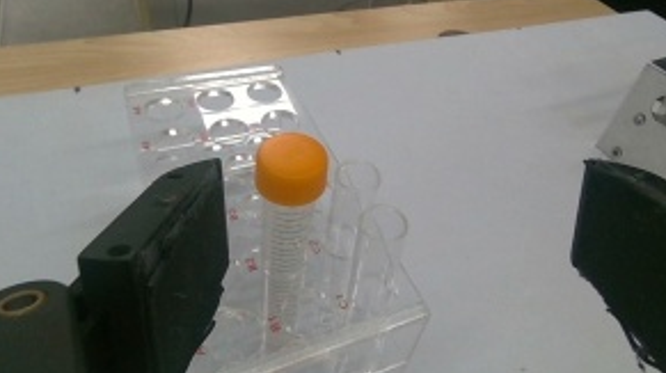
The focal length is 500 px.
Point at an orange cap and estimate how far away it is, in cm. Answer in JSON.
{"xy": [291, 154], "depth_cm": 14.2}
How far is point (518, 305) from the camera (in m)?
0.261
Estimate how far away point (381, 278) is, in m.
0.177
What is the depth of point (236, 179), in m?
0.205
